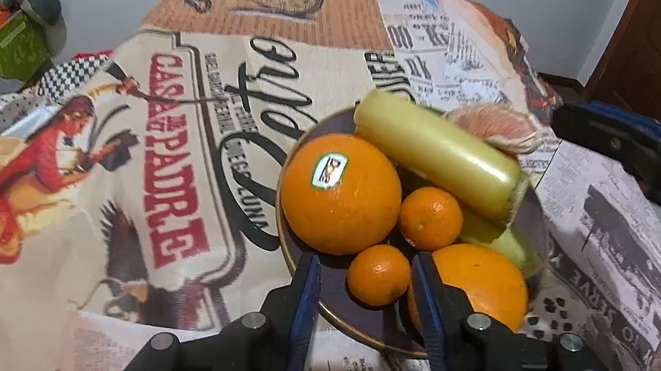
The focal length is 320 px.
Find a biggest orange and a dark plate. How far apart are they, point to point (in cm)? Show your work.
Biggest orange: at (340, 191), depth ≈ 14.5 cm
Dark plate: at (386, 328), depth ≈ 15.4 cm
Gap across the image ≈ 7.6 cm
Depth gap = 15.4 - 14.5 = 0.9 cm
Straight-line distance = √(gap across the image² + depth gap²) = √(7.6² + 0.9²) = 7.7 cm
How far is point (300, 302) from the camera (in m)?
0.082
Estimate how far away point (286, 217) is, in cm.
15.9
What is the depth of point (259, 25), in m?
0.344
